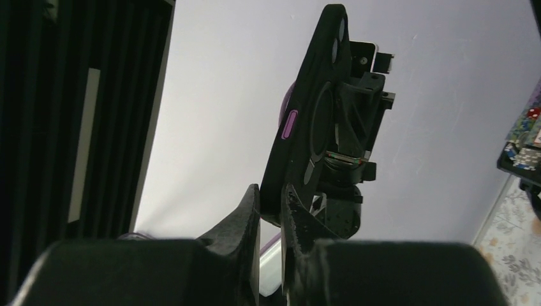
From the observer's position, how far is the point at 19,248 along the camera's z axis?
1.74m

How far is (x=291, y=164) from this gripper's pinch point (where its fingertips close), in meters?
0.02

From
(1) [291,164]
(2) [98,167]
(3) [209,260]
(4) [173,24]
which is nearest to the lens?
(3) [209,260]

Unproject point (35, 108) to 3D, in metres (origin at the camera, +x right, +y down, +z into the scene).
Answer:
(-1.488, -0.298, 1.707)

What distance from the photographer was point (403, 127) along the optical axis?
69.7 centimetres

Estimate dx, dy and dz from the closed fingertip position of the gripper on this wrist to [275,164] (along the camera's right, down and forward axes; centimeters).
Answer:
(0.2, -1.4, 0.0)

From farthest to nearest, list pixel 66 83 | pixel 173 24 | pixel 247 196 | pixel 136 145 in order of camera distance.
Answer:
pixel 136 145 → pixel 66 83 → pixel 173 24 → pixel 247 196

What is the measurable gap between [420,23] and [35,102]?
2.03 metres

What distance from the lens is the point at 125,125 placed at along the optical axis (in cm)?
230.3

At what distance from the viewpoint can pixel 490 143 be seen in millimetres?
654

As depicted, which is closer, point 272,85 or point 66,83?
point 272,85

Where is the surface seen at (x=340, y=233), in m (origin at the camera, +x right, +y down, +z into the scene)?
(0.090, 0.103, 0.370)

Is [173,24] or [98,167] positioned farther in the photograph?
[98,167]

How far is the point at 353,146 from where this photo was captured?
244mm

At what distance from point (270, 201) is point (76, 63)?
2207mm

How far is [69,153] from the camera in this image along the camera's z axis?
1.96 meters

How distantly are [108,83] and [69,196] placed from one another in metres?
0.91

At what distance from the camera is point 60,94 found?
172.7 centimetres

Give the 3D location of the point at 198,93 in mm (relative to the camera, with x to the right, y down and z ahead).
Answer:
(-221, -187, 819)

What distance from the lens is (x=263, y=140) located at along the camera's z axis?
0.80m

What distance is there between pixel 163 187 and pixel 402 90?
2.518 feet

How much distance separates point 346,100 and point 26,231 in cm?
251.7

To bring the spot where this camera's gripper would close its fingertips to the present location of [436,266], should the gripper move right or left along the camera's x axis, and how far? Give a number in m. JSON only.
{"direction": "right", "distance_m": 0.020}

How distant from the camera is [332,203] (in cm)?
36.2

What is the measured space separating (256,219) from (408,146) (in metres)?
0.70

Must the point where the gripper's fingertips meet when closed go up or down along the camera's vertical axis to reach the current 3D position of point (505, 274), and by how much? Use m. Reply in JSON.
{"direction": "down", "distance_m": 0.200}

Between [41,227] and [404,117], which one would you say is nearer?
[404,117]
